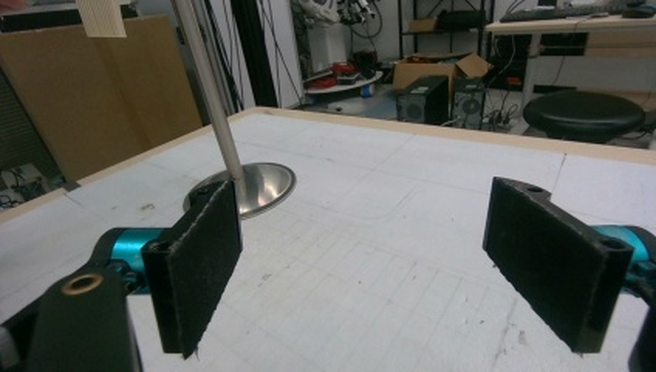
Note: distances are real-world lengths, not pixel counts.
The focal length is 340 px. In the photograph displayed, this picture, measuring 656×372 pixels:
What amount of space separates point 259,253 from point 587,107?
3.851ft

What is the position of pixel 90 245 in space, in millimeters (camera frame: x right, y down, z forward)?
(-270, 68, 380)

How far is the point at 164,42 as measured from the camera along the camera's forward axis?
1607 mm

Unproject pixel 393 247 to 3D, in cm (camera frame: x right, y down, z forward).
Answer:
(6.1, 5.7, 31.0)

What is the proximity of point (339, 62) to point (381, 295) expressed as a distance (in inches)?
123.67

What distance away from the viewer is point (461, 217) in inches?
13.11

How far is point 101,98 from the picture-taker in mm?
1452

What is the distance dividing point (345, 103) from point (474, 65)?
1.043 m

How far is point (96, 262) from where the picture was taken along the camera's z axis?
0.071 m

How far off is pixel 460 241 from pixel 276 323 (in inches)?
6.90

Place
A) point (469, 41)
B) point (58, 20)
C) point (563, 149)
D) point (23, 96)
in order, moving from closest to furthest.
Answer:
point (563, 149) < point (23, 96) < point (58, 20) < point (469, 41)

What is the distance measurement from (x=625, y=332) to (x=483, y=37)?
308.8 centimetres

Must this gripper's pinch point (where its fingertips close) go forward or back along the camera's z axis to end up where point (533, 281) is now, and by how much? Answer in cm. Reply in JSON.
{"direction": "back", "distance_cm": 3.1}

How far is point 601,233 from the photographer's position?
2.75 inches

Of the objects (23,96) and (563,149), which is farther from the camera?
(23,96)

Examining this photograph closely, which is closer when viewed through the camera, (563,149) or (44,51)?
(563,149)

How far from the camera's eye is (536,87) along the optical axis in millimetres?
1905

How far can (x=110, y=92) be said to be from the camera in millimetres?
1471

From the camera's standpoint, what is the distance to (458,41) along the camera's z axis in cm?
298.2

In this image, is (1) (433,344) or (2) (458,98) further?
(2) (458,98)

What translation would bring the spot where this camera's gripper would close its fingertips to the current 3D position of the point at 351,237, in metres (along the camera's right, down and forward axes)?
(0.015, 0.045, 0.217)

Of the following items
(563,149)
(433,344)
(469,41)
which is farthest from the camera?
(469,41)

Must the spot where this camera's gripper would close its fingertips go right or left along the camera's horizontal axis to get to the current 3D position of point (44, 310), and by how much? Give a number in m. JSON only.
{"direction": "left", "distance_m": 0.053}

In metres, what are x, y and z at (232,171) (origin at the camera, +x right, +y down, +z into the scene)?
(-0.120, -0.018, 0.426)

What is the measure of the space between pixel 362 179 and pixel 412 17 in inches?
127.44

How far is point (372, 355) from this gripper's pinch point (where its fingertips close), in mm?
154

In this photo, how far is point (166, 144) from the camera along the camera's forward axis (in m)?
0.652
